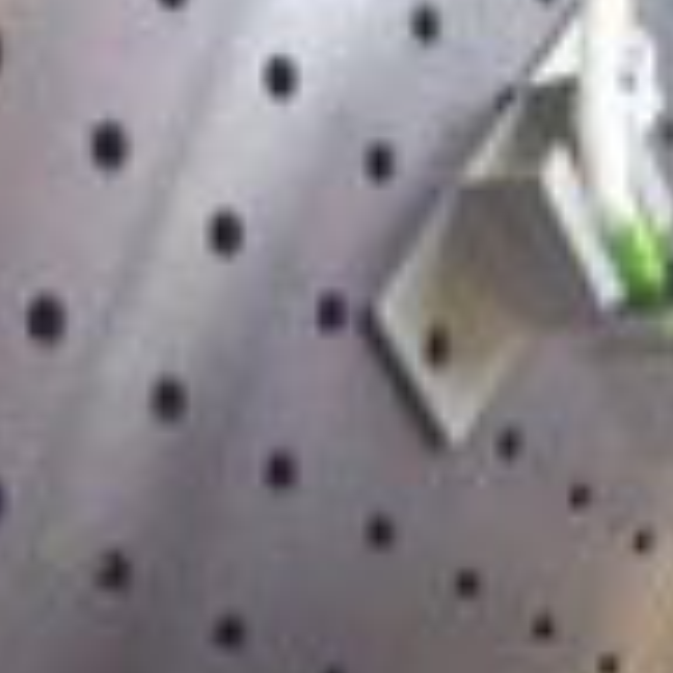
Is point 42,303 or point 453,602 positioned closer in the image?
point 42,303

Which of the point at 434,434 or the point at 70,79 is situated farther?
the point at 434,434

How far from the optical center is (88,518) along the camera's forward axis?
0.536 ft

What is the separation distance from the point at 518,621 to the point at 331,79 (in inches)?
3.85

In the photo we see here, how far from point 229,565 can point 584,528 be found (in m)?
0.089

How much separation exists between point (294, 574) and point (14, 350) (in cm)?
6.2

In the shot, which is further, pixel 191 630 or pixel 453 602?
pixel 453 602

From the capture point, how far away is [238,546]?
177 mm

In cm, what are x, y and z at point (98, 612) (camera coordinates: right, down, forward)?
(-4.1, 3.6, 16.4)

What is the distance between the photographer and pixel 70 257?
161mm

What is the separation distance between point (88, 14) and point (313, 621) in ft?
0.307

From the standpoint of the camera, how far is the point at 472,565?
20.5 cm

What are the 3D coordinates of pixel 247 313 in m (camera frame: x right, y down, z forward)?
(-0.016, -0.003, 0.177)

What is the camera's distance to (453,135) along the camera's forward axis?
0.200 metres

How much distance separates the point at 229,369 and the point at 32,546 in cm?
4.2

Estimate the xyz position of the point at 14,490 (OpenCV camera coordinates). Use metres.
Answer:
(-0.053, 0.019, 0.156)

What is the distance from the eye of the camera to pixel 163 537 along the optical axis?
0.170 meters

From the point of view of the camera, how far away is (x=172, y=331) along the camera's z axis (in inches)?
6.70

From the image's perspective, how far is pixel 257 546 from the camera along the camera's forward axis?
0.179 metres

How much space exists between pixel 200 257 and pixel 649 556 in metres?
0.129

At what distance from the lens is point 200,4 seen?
171 mm
